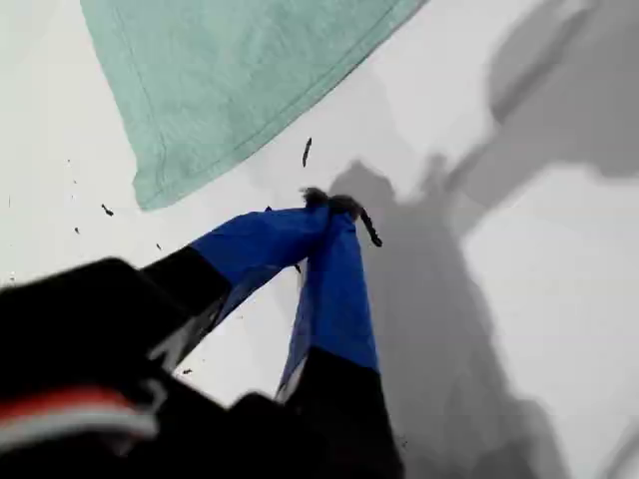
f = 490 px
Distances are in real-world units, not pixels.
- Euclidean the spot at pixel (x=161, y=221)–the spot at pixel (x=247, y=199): 0.063 meters
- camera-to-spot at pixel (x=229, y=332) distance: 0.224 meters
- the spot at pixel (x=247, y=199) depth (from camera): 0.207 meters
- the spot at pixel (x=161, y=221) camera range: 0.247 meters
